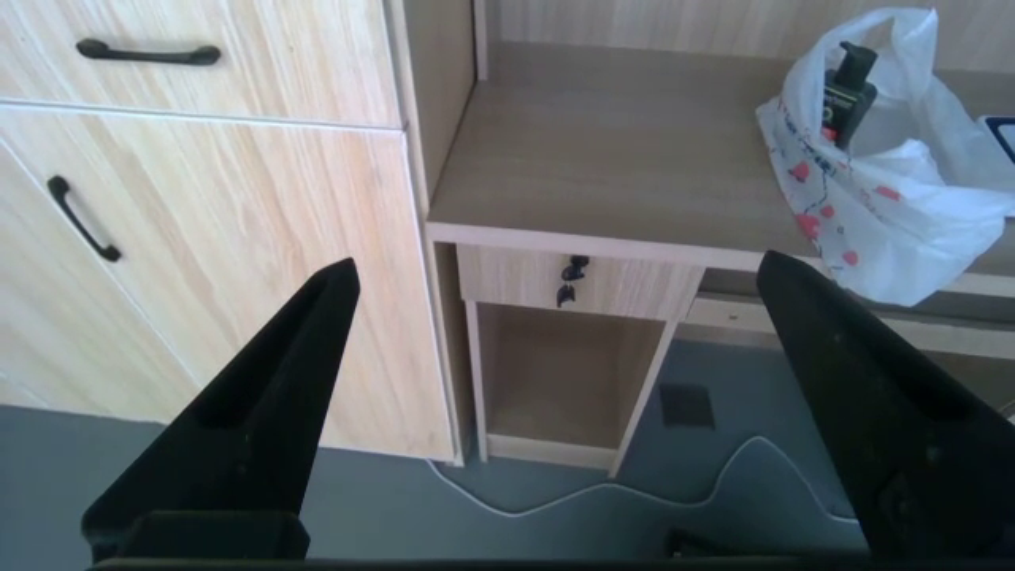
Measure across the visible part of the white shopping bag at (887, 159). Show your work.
True span ≈ 29.9 cm
Edges: (825, 35), (949, 281)
Apparent span = √((949 - 825)² + (281 - 35)²) = 275 px
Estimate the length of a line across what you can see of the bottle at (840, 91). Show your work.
True span ≈ 5.8 cm
Edges: (824, 83), (870, 106)
Apparent span = √((870 - 824)² + (106 - 83)²) = 51 px
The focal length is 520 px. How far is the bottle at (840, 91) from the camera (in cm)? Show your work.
Depth = focal length · true span / apparent span = 520 · 5.8 / 51 = 59.1 cm
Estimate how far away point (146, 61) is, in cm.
43.9
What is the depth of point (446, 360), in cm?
76.8
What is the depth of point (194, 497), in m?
0.071
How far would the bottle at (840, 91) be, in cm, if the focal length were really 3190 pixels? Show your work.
Depth = focal length · true span / apparent span = 3190 · 5.8 / 51 = 362.8 cm
